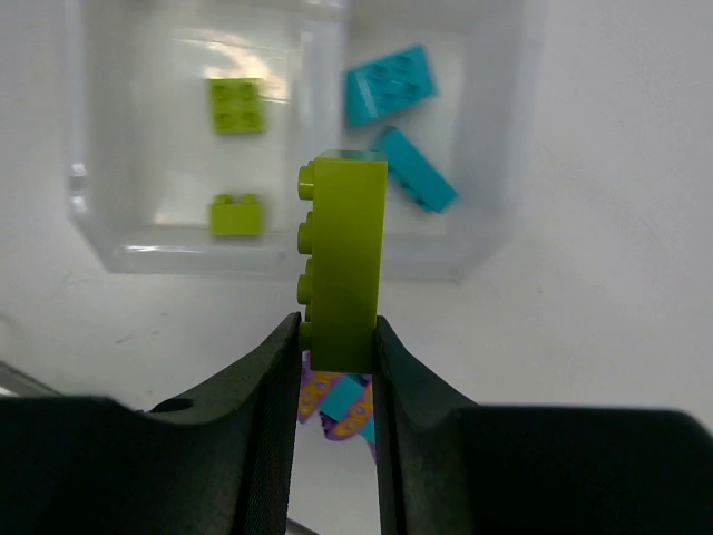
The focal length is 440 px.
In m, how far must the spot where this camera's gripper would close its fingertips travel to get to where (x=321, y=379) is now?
0.169

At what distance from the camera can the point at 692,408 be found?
1.386 feet

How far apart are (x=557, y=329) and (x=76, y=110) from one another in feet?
1.217

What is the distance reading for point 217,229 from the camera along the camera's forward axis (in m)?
0.269

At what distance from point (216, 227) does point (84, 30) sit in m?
0.116

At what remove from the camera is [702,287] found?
0.393 meters

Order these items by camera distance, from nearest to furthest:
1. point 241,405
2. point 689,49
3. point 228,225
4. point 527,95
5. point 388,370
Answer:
point 241,405, point 388,370, point 527,95, point 228,225, point 689,49

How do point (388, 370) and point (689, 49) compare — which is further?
point (689, 49)

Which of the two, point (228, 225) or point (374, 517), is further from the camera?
point (374, 517)

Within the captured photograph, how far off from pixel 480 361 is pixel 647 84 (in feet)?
0.845

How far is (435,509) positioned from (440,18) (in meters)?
0.318

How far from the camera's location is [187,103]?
0.279 meters

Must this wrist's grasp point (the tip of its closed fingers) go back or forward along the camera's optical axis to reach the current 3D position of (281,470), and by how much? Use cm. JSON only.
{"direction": "back", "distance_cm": 5.1}

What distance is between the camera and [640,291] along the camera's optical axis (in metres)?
0.381

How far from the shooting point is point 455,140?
31.8cm

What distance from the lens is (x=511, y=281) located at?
0.354 metres

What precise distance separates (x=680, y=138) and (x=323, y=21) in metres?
0.318

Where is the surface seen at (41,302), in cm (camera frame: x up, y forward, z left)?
(-2.2, 29.0, 21.1)

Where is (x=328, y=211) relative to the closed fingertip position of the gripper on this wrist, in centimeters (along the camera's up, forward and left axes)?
(3.3, -3.4, 0.1)

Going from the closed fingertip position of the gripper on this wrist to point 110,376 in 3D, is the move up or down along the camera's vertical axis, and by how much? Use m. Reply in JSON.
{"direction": "down", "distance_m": 0.058}

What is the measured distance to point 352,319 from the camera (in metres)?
0.125

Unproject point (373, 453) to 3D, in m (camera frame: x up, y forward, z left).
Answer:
(-0.152, 0.362, -0.016)

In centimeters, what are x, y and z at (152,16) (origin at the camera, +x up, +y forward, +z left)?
(15.6, 26.4, 12.4)

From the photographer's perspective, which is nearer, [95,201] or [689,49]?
[95,201]

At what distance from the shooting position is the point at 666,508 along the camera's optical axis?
3.0 centimetres

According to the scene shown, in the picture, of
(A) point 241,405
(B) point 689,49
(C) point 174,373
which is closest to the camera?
(A) point 241,405

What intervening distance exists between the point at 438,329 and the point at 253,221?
17.1cm
